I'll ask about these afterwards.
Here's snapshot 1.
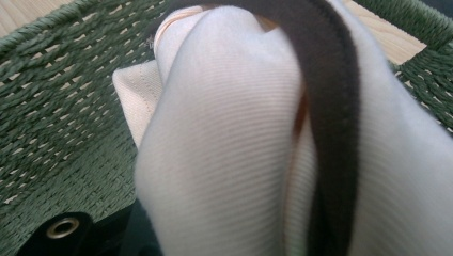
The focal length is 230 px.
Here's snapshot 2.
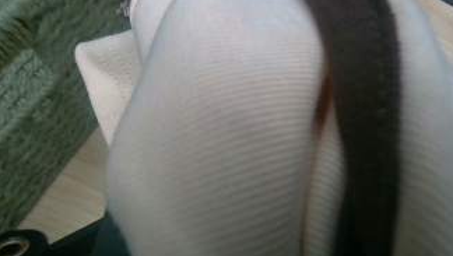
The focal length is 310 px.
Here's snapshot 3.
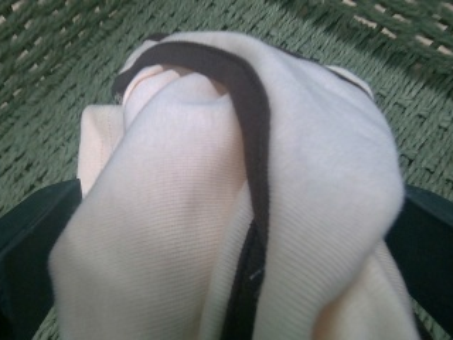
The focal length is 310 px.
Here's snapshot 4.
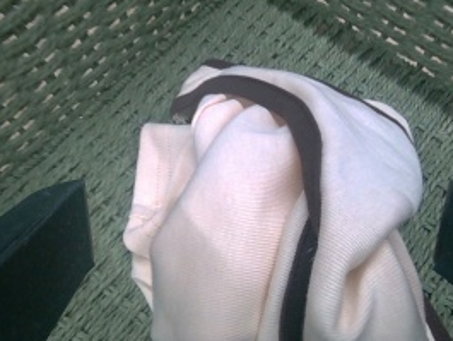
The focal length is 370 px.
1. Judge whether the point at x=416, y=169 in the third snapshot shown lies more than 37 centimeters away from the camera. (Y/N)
N.
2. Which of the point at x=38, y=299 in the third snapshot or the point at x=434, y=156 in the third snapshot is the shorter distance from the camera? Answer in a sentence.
The point at x=38, y=299 in the third snapshot is in front.
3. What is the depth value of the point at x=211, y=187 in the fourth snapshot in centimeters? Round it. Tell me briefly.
Roughly 11 centimeters from the viewpoint.
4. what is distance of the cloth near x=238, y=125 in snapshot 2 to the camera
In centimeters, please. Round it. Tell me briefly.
About 5 centimeters from the camera.
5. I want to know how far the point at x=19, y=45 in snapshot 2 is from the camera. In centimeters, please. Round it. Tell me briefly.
12 centimeters.
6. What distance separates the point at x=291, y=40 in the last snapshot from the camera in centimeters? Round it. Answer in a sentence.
The camera is 24 centimeters from the point at x=291, y=40 in the last snapshot.
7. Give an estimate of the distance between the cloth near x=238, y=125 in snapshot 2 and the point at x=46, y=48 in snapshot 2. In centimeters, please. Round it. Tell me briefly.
Roughly 13 centimeters.
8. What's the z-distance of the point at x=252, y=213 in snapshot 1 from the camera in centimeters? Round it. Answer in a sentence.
It's about 5 centimeters away.
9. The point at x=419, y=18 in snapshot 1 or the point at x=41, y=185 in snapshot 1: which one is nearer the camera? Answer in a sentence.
That's the point at x=419, y=18 in snapshot 1.
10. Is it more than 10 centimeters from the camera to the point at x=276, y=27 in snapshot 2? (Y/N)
N.
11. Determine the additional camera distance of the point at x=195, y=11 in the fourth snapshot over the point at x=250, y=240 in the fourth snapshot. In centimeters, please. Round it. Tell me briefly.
About 14 centimeters further away.
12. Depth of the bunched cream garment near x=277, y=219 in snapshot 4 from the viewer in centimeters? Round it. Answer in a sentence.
I'd estimate 11 centimeters.
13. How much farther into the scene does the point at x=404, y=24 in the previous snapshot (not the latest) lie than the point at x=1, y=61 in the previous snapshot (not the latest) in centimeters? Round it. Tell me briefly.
Something like 4 centimeters.
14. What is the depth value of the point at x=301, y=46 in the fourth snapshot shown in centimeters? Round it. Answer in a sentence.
I'd say 24 centimeters.
